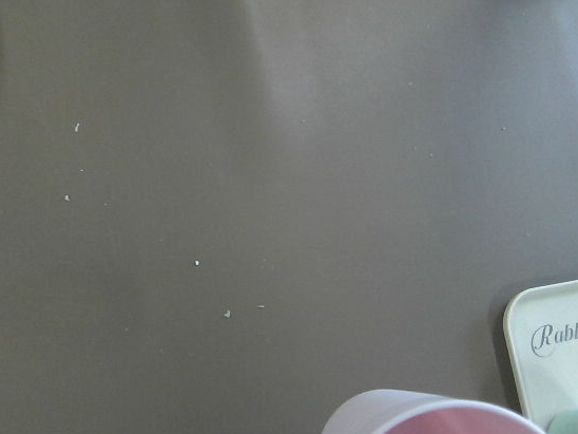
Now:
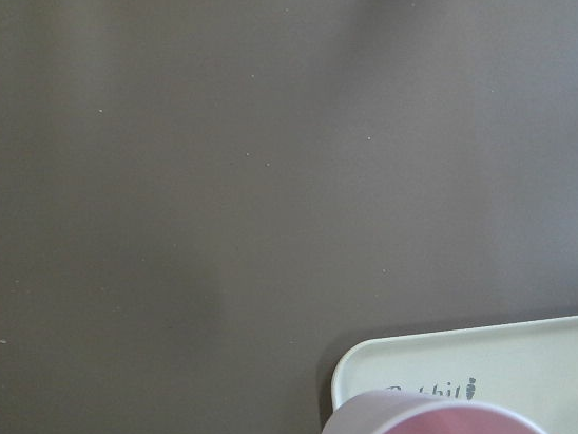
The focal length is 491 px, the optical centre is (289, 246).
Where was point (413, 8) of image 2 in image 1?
[524, 17]
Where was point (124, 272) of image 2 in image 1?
[339, 248]
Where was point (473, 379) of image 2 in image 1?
out of view
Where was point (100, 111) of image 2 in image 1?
[302, 121]
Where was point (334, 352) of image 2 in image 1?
[500, 300]
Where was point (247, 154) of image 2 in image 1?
[414, 148]
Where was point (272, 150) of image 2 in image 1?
[433, 143]
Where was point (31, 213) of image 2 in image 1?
[265, 206]
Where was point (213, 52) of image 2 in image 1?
[377, 66]
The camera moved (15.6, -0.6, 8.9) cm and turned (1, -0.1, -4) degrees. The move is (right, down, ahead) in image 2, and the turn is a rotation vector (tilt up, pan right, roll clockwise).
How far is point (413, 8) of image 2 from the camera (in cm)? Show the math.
Match in image 1: (524, 17)
Lens distortion: small
With the camera's turn undone = (524, 17) rotated by (-1, 0.1, 4) degrees = (538, 44)
Disparity in x = 538 - 413 = 125 px
Pixels from centre = 538 - 289 = 249 px
Depth = (focal length * move right - pixels from centre * move ahead) / disparity = (491 * 15.6 - 249 * 8.9) / 125 = (7659.6 - 2216.1) / 125 = 5443.5 / 125 = 43.5 cm
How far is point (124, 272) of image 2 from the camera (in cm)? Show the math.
Match in image 1: (339, 248)
Lens distortion: small
With the camera's turn undone = (339, 248) rotated by (-1, 0.1, 4) degrees = (339, 260)
Disparity in x = 339 - 124 = 215 px
Pixels from centre = 339 - 289 = 50 px
Depth = (focal length * move right - pixels from centre * move ahead) / disparity = (491 * 15.6 - 50 * 8.9) / 215 = (7659.6 - 445) / 215 = 7214.6 / 215 = 33.6 cm
